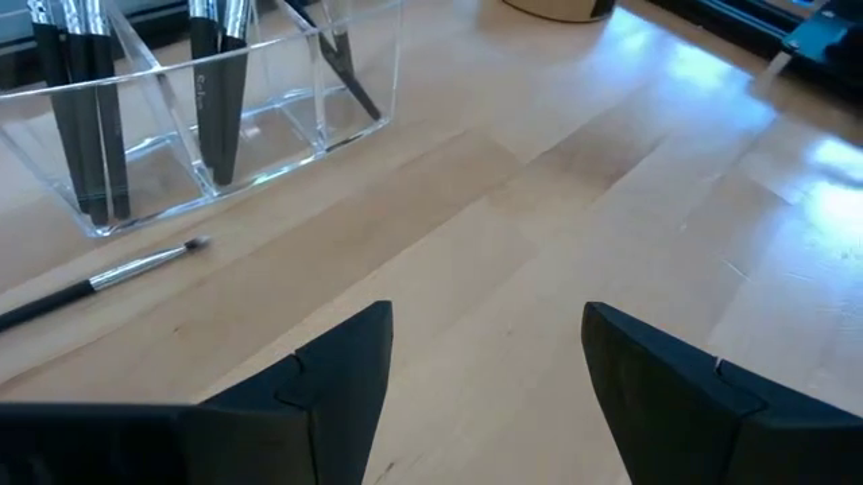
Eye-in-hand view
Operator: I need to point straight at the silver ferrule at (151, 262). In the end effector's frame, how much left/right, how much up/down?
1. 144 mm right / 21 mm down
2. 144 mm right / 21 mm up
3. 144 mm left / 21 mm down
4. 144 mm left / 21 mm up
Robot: 3
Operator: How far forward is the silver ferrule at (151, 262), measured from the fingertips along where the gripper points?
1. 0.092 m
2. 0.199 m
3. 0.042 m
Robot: 1
